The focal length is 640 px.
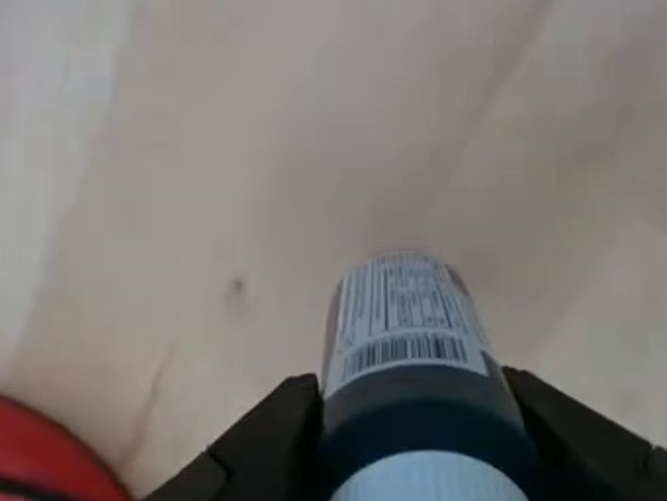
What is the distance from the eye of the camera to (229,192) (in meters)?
0.181

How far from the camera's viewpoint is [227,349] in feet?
0.636

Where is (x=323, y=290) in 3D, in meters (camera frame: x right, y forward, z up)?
(-0.003, 0.181, -0.012)

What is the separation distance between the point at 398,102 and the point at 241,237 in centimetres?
5.8

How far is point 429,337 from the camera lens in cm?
9.5

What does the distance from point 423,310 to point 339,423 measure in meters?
0.031

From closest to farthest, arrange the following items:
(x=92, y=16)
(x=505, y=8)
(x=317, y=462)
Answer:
1. (x=317, y=462)
2. (x=505, y=8)
3. (x=92, y=16)

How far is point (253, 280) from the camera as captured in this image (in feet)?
0.610

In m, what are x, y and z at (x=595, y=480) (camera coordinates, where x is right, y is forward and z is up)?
(0.028, 0.067, -0.025)

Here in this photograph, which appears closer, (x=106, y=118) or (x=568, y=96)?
(x=568, y=96)

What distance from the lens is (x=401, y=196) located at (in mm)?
170

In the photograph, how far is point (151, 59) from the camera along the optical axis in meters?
0.176

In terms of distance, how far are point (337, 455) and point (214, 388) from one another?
0.422 feet

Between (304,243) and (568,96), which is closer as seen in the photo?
(568,96)

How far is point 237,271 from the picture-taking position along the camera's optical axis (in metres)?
0.186

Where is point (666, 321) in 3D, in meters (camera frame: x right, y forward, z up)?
(0.086, 0.162, -0.019)

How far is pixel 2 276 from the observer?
206mm

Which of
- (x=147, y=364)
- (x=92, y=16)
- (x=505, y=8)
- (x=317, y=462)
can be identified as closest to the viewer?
(x=317, y=462)

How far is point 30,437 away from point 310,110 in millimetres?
142

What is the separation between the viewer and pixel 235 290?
0.188m

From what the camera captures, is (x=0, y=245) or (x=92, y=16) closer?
(x=92, y=16)

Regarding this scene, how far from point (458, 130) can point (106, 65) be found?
0.325ft

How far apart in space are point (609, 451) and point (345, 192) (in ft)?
0.369
